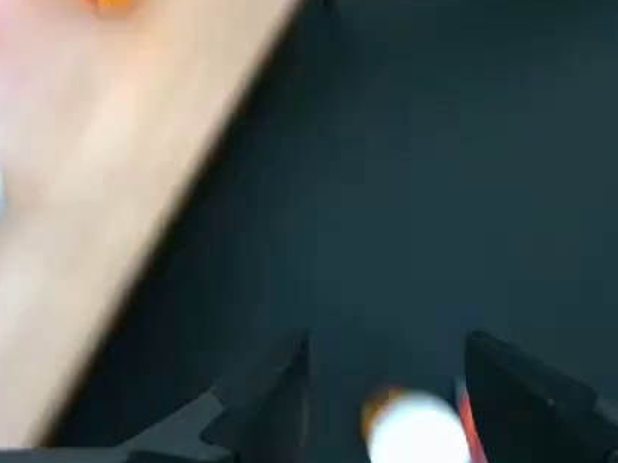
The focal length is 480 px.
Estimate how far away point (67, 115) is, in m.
0.25
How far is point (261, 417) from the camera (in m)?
0.07
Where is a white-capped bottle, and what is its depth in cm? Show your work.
Pixel: (419, 447)
Edges: (369, 462), (464, 437)
Span in the image = √((464 - 369)² + (462 - 437)²) = 98 px
Real span ≈ 4.5 cm
Depth = focal length · real span / span in the image = 480 · 4.5 / 98 = 22.0 cm
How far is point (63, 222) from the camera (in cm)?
23.3
